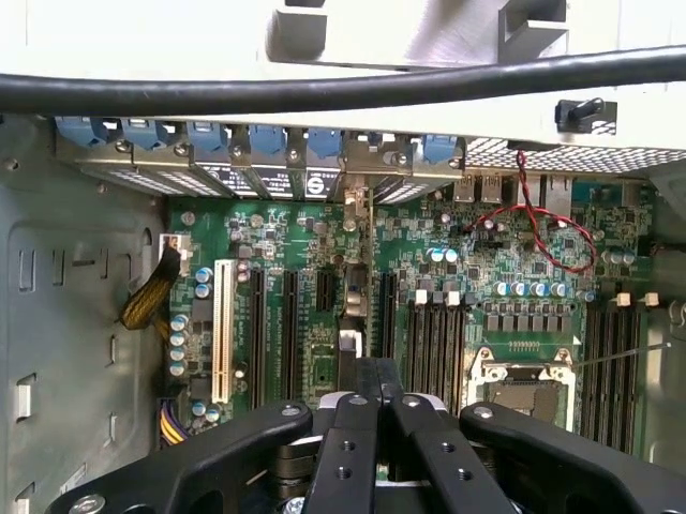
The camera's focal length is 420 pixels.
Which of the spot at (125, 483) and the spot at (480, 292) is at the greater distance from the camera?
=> spot at (480, 292)
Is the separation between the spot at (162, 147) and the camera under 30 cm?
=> yes
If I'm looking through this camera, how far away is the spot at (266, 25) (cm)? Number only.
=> 27.7
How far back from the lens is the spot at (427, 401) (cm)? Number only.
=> 11.7
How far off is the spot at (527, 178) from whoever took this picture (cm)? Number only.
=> 24.9
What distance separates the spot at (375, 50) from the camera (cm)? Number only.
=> 28.1
